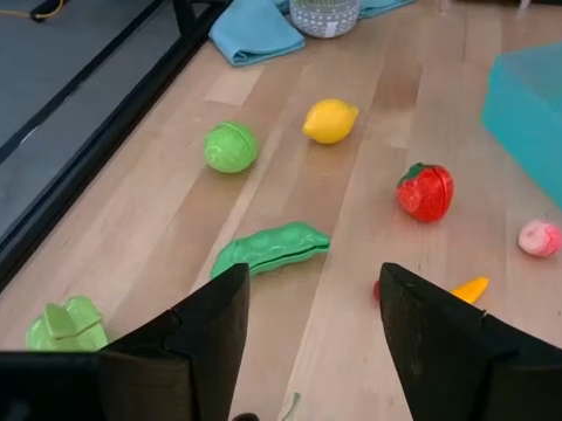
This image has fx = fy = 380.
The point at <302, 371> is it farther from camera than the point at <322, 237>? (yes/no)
No
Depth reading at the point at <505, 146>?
0.378 metres
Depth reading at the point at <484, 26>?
0.525 metres
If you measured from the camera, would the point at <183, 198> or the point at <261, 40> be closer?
The point at <183, 198>
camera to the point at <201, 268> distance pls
0.310 metres
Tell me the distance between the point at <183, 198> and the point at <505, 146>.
0.322 metres
